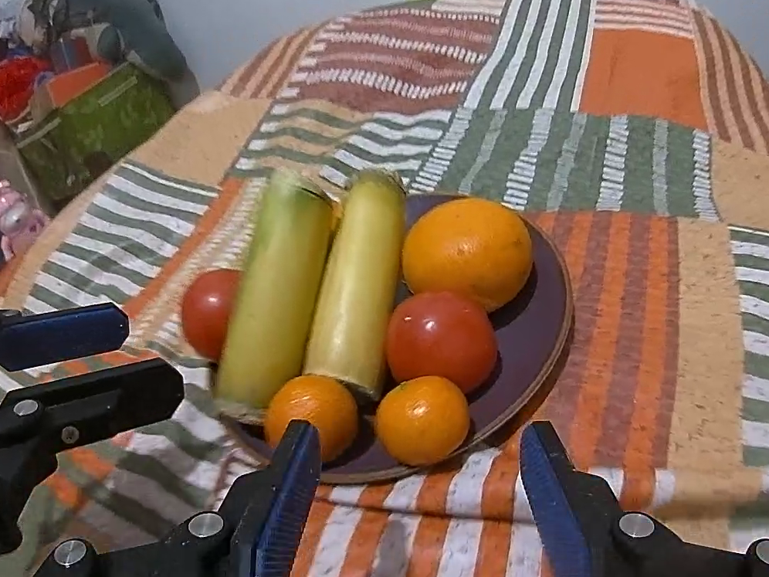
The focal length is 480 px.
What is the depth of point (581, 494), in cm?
8.5
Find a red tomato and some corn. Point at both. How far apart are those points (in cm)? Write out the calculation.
Red tomato: at (441, 334), depth ≈ 19.0 cm
Corn: at (269, 324), depth ≈ 19.9 cm
Gap across the image ≈ 7.3 cm
Depth gap = 19.9 - 19.0 = 0.9 cm
Straight-line distance = √(gap across the image² + depth gap²) = √(7.3² + 0.9²) = 7.4 cm
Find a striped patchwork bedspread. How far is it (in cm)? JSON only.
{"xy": [746, 386], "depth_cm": 17.9}
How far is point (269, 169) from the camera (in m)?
0.40
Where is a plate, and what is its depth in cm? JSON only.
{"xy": [536, 324], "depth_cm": 21.6}
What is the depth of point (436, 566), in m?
0.16
